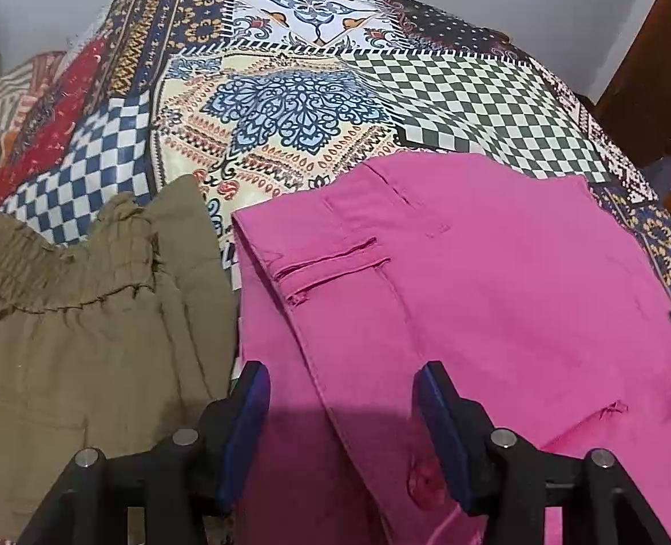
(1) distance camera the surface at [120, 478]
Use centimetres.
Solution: About 6.1 cm from the camera.
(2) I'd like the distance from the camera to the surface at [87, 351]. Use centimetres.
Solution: Somewhere near 13.6 cm.
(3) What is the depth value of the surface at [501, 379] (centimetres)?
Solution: 12.0 cm.
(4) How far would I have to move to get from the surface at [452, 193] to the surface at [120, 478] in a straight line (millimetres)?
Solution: They're about 188 mm apart.
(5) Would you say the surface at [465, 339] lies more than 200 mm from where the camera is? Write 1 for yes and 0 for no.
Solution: 0
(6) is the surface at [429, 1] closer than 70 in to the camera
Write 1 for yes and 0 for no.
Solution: 1
